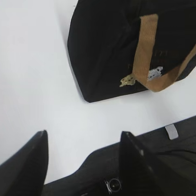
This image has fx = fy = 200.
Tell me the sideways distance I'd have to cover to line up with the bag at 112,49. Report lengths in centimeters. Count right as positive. 4.0
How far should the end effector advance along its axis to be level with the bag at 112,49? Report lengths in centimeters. 17.9
